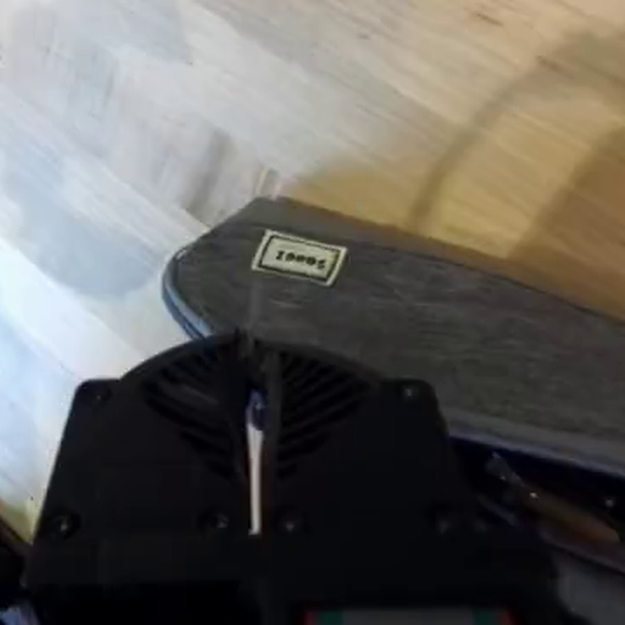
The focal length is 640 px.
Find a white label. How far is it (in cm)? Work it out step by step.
Pixel: (297, 257)
Endpoints: (259, 249), (340, 267)
Size in pixels = sqrt((340 - 259)**2 + (267 - 249)**2) = 83 px
Actual size ~ 3.5 cm
Distance = focal length * actual size / size in pixels = 640 * 3.5 / 83 = 27.0 cm
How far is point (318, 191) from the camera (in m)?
0.303
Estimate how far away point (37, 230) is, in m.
0.391
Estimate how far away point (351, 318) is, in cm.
23.1
